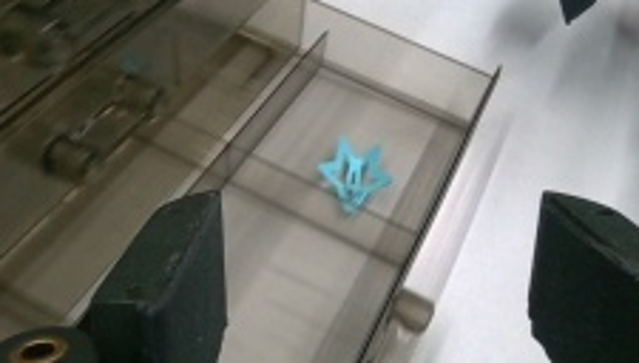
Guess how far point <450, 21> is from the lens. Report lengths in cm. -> 29.2 cm.
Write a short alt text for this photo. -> Gripper above an open see-through drawer
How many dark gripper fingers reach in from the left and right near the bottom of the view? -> There are two gripper fingers.
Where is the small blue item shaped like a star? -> in the clear drawer
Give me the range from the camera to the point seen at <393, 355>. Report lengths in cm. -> 15.7 cm.
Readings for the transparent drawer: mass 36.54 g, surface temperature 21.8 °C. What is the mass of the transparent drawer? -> 36.54 g
